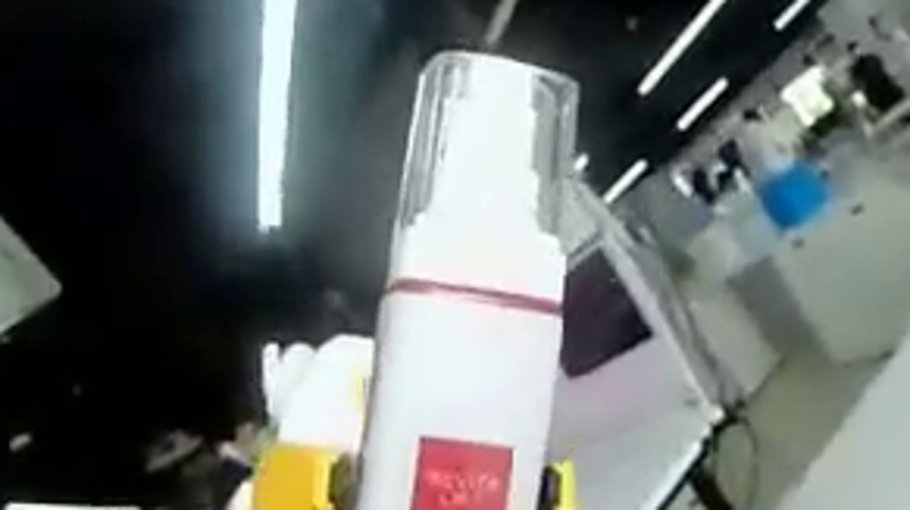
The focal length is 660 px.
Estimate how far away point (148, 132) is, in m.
2.819
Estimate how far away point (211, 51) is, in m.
2.612
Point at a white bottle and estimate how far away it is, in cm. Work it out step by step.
Location: (455, 483)
Edges: (371, 410), (544, 436)
Size in pixels = √((544 − 371)² + (436 − 410)²) = 175 px
Real size ≈ 2.8 cm
Depth = focal length × real size ÷ size in pixels = 660 × 2.8 ÷ 175 = 10.6 cm
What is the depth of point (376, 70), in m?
0.720
